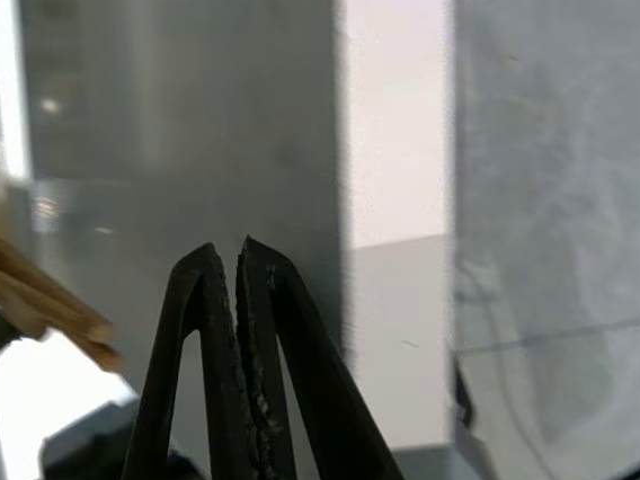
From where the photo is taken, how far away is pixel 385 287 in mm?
134

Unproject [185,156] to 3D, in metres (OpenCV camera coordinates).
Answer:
(-0.033, -0.020, 0.176)

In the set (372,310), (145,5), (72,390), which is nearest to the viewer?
(372,310)

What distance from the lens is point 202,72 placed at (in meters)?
0.17

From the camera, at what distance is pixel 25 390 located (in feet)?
1.97

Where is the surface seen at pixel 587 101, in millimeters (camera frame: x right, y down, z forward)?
(391, -205, 1235)

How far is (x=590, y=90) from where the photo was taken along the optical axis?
123.4cm

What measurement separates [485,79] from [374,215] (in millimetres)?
1046

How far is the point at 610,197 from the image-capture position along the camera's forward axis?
1.31m

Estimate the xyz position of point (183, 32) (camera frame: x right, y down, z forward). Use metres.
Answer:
(-0.032, -0.048, 0.172)

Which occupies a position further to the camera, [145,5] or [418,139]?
[145,5]

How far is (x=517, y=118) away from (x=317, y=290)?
109.4 cm

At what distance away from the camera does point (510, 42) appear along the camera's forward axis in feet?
3.74

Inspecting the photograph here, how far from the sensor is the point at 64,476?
0.63 meters

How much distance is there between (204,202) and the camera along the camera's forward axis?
0.17 m

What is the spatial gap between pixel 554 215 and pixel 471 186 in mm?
173

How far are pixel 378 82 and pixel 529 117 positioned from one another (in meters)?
1.11

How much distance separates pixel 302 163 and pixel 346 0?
0.03 m

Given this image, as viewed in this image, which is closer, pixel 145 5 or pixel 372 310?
pixel 372 310

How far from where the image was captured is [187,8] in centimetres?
16.9

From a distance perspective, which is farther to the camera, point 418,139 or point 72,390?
point 72,390

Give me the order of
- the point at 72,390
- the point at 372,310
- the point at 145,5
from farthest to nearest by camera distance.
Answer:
1. the point at 72,390
2. the point at 145,5
3. the point at 372,310
